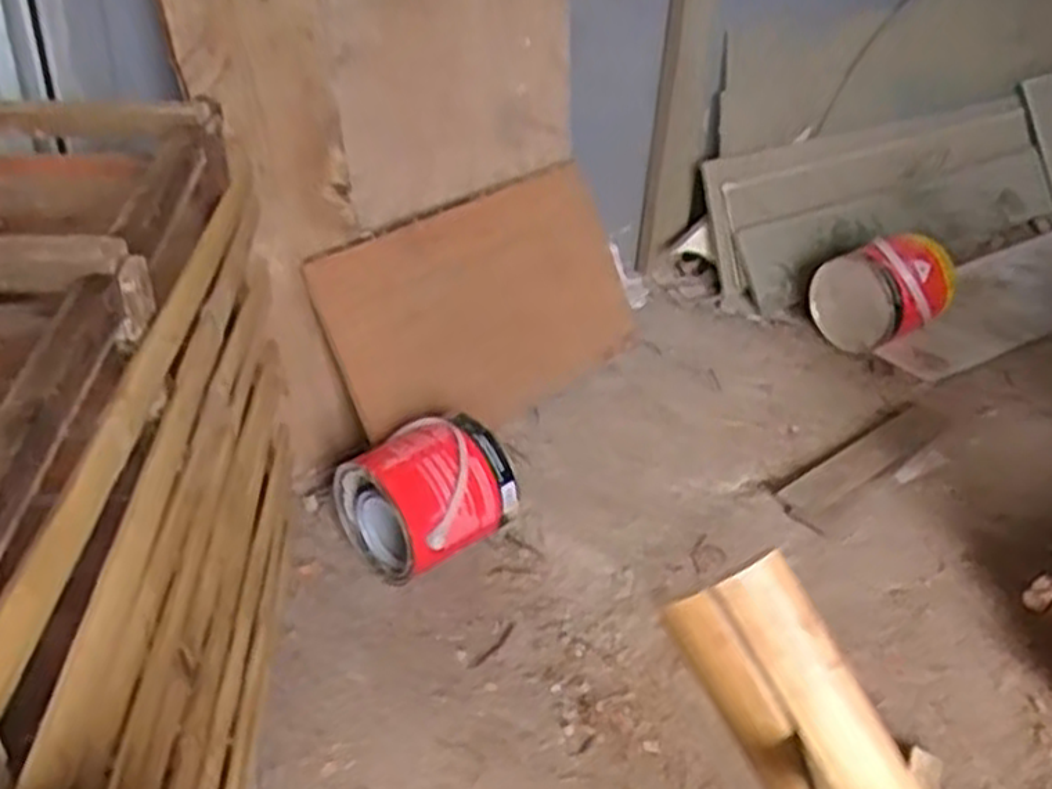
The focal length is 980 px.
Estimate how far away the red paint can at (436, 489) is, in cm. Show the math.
Opposite edges: (346, 537), (502, 448)
Actual span ~ 21.4 cm
Span in the image = sqrt((502 - 346)**2 + (537 - 448)**2) = 180 px
Depth = focal length * actual span / span in the image = 980 * 21.4 / 180 = 116.5 cm
